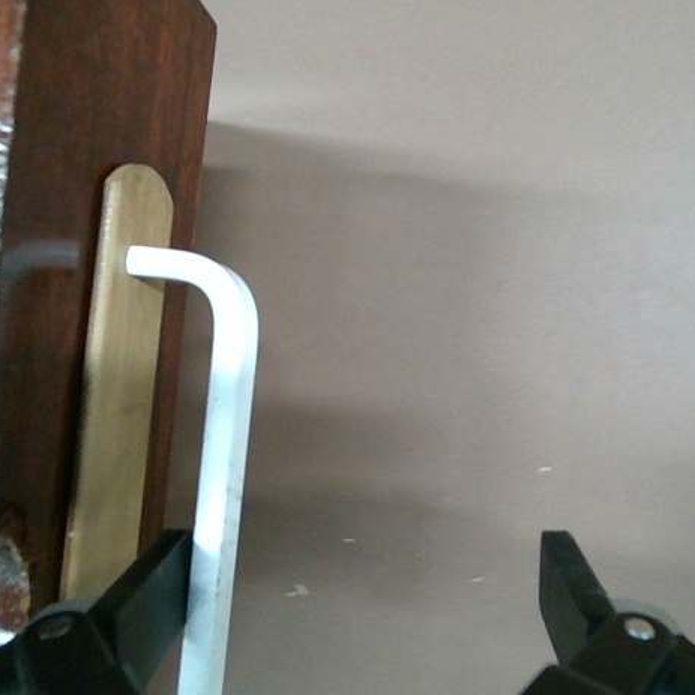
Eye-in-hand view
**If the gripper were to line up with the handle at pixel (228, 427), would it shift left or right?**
Left, as far as I can tell.

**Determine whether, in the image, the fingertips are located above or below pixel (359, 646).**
The fingertips appear above pixel (359, 646) in the image.

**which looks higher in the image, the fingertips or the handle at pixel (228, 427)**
In the image, the handle at pixel (228, 427) appears higher than the fingertips.

